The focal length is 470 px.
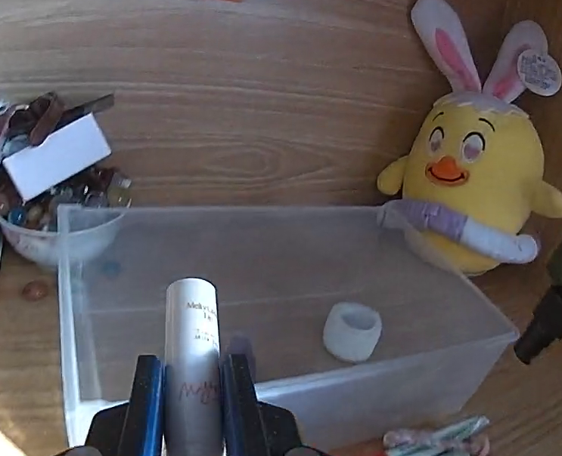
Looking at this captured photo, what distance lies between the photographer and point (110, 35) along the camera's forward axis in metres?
0.33

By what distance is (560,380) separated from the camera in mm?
344

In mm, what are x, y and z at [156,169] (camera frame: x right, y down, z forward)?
(-110, -53, 406)

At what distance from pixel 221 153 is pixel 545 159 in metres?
0.34

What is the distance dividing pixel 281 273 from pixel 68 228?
171 millimetres

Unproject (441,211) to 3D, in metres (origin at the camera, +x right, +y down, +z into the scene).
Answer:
(0.143, -0.016, 0.399)

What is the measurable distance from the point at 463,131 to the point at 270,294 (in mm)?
237

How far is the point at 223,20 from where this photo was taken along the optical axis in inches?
14.49

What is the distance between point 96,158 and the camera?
12.06 inches

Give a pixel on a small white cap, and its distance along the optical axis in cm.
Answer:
(352, 332), 30.5 cm

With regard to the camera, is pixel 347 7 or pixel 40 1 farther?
pixel 347 7

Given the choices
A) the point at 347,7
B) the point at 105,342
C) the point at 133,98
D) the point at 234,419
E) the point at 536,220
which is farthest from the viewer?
the point at 536,220

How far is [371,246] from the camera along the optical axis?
1.273 feet

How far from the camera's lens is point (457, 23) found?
0.42 metres

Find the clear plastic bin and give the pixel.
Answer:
[423, 392]

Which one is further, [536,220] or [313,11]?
[536,220]

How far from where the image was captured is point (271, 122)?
436mm

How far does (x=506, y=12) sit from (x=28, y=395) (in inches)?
23.50

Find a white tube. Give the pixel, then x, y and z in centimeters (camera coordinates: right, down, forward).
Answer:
[196,423], at (-1.9, 4.7, 10.3)

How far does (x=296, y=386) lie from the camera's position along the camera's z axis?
188 millimetres

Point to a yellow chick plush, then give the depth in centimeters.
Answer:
(472, 188), 40.0 centimeters
